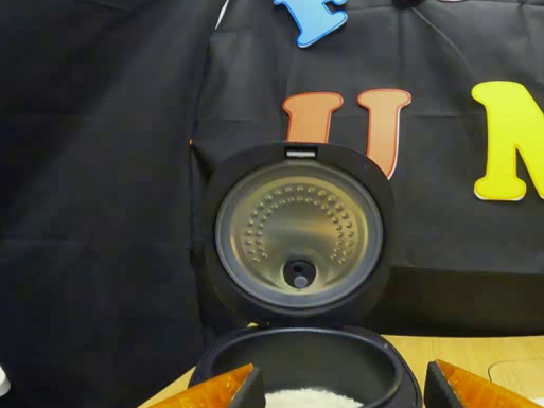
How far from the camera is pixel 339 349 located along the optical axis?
1.114 ft

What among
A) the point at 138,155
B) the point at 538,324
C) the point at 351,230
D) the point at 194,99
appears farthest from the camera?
the point at 194,99

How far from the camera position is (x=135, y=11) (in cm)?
79.4

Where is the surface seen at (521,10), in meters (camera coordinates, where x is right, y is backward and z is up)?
(0.527, -0.497, 0.546)

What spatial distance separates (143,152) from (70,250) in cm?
34.2

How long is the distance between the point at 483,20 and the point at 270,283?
77.8 cm

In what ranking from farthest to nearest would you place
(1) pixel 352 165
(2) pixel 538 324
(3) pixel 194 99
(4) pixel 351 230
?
1. (3) pixel 194 99
2. (2) pixel 538 324
3. (4) pixel 351 230
4. (1) pixel 352 165

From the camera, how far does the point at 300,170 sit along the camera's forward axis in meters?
0.341

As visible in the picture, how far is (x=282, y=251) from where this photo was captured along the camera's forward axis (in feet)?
1.249

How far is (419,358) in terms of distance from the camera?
0.518 m

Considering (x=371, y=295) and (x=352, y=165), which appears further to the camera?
(x=371, y=295)

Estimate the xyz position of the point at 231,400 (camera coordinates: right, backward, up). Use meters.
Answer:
(-0.020, -0.109, -0.083)

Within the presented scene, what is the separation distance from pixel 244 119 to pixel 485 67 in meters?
0.606

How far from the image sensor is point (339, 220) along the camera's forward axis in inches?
14.32

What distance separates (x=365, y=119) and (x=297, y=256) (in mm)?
489

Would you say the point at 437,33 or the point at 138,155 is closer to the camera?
the point at 437,33

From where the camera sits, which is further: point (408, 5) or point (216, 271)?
point (408, 5)

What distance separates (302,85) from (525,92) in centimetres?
54.3

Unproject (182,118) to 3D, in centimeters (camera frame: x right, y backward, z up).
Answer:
(-26.5, -92.0, 27.7)

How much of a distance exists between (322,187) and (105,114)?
714mm

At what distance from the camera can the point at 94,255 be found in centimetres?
76.4

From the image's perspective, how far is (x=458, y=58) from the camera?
59.9cm

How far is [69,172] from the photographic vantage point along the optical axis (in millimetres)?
735
